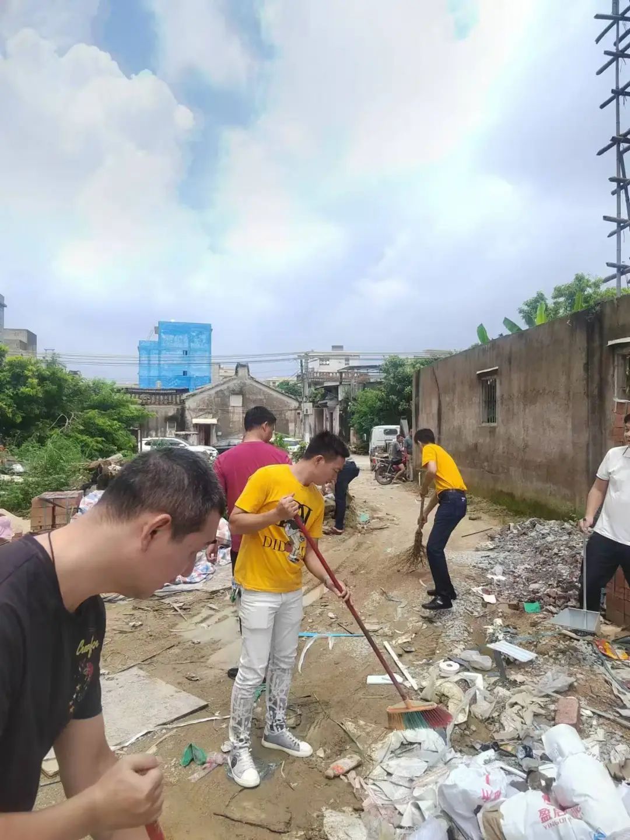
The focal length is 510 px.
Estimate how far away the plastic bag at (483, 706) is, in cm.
311.9
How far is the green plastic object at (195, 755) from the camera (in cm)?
282.0
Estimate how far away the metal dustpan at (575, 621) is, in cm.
385.2
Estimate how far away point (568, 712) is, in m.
2.88
